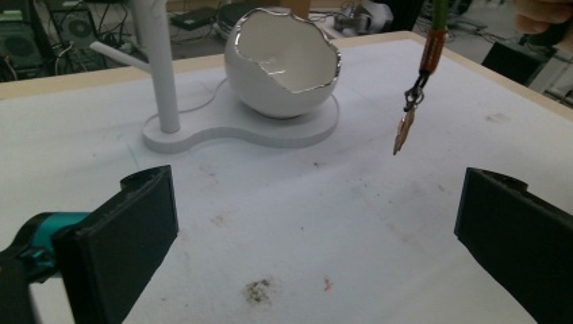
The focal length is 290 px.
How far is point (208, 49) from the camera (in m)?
1.95
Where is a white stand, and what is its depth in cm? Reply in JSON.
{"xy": [223, 119], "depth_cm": 34.8}
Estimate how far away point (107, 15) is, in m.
1.93
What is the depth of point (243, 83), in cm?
31.6
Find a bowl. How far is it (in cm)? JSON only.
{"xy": [281, 53], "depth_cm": 38.3}
